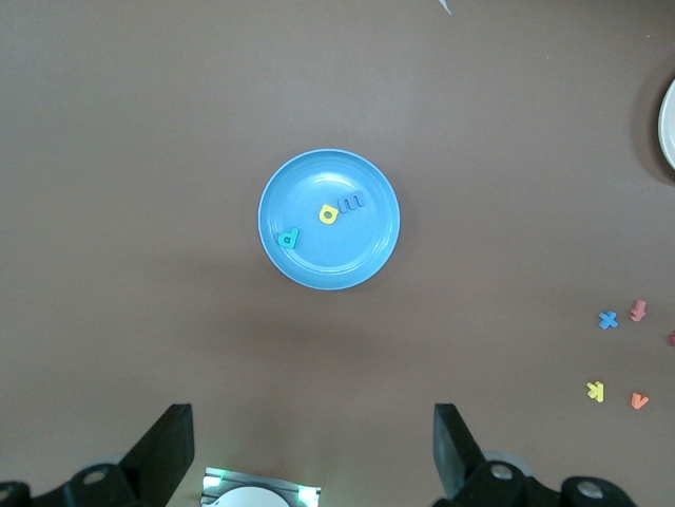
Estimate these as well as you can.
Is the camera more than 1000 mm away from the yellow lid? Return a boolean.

I can't answer that: there isn't a yellow lid in the photo.

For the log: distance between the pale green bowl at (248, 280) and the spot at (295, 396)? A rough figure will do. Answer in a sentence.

I'd need a view that shows the pale green bowl, and this one doesn't.

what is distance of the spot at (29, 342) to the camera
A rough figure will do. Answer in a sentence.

The z-distance from the camera to the spot at (29, 342) is 622 mm.

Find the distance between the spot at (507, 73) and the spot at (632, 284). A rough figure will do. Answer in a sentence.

The direct distance between the spot at (507, 73) and the spot at (632, 284) works out to 374 mm.

